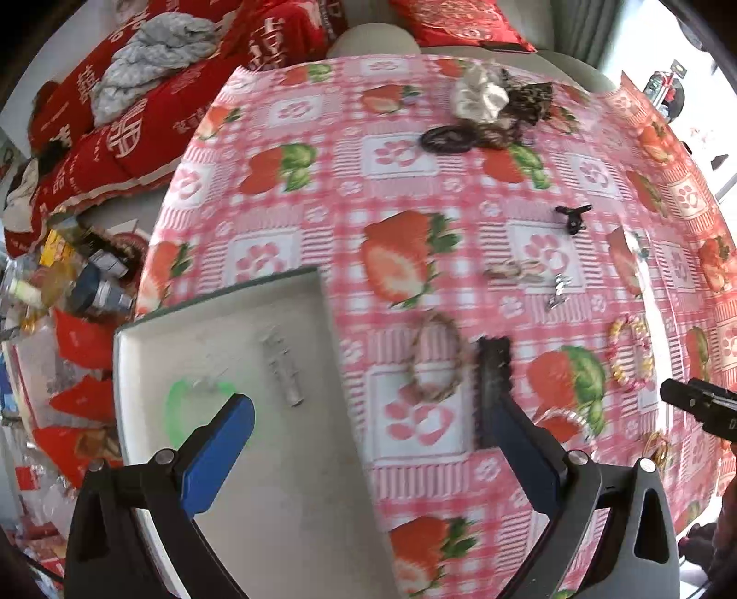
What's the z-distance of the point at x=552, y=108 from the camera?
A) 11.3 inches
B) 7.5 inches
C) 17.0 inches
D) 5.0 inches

A

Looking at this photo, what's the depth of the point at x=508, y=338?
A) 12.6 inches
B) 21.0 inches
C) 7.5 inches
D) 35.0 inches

C

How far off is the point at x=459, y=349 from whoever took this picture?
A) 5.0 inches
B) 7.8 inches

B

